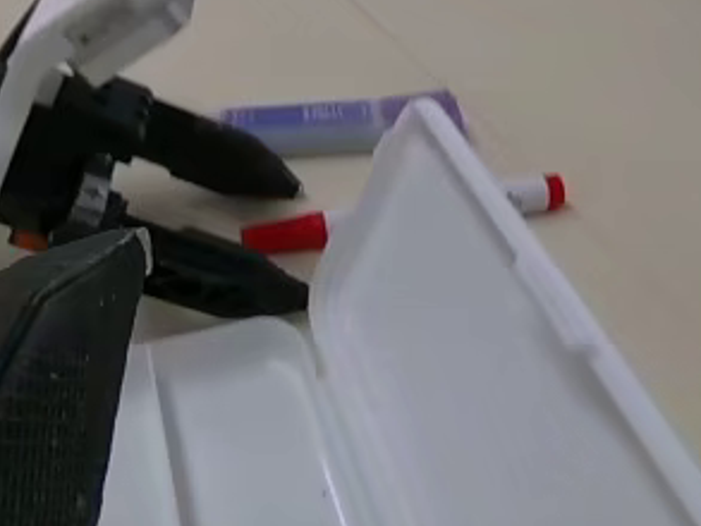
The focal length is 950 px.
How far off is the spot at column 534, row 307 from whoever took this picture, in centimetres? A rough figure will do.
21
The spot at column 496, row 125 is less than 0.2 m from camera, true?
no
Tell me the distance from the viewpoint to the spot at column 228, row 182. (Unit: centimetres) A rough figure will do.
37
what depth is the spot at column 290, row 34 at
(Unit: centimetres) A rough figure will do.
50
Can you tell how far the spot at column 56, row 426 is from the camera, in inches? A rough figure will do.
3
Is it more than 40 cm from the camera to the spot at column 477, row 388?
no
